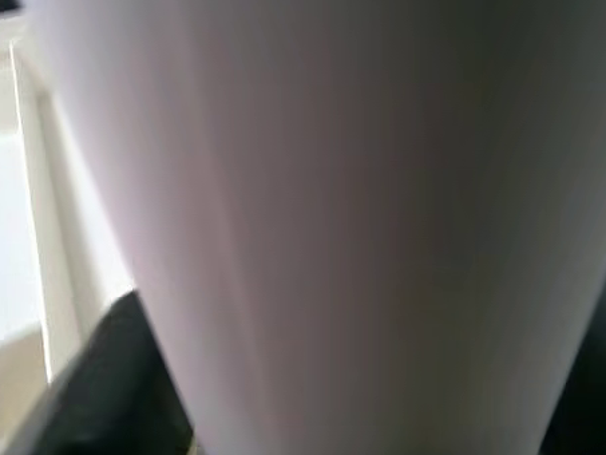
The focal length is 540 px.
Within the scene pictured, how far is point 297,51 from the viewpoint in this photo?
0.039 m

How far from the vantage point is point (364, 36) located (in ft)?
0.124

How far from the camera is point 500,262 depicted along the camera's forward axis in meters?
0.049

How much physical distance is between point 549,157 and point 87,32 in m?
0.039

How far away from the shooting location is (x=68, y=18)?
0.148ft

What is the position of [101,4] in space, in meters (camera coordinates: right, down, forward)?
(-0.016, -0.017, 0.042)

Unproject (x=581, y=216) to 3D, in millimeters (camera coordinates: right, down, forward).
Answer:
(26, -1, 50)

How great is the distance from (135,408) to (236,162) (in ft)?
0.110

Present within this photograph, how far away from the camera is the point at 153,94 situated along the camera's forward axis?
4.4 cm

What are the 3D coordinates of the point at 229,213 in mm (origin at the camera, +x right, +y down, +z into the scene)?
(-6, -1, 48)

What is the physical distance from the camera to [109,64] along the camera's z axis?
0.148 ft

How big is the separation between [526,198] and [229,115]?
0.026 m

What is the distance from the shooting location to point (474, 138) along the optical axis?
0.138 ft

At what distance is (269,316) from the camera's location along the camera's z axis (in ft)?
0.173

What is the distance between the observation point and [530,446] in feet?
0.201
